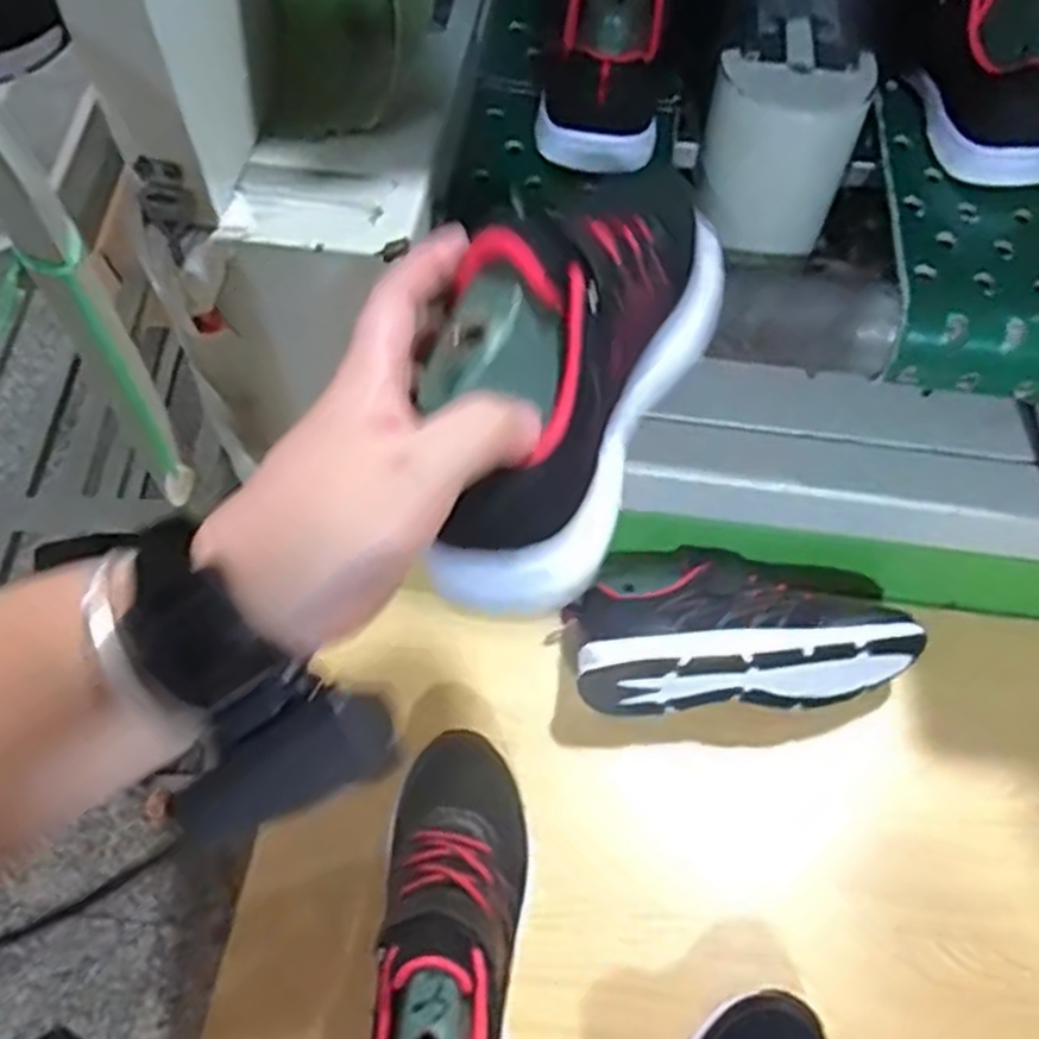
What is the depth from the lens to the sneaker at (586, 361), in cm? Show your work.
Edges: (667, 167), (453, 603)
True size parallel to the image plane ~ 20.0 cm
Size in the image = sqrt((667 - 453)**2 + (603 - 167)**2) = 486 px
Focal length ~ 900 px
Depth = focal length * true size / size in the image = 900 * 20.0 / 486 = 37.0 cm
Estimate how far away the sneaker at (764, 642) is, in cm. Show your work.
Edges: (563, 642), (923, 627)
True size parallel to the image plane ~ 25.8 cm
Size in the image = sqrt((923 - 563)**2 + (642 - 627)**2) = 360 px
Depth = focal length * true size / size in the image = 900 * 25.8 / 360 = 64.5 cm
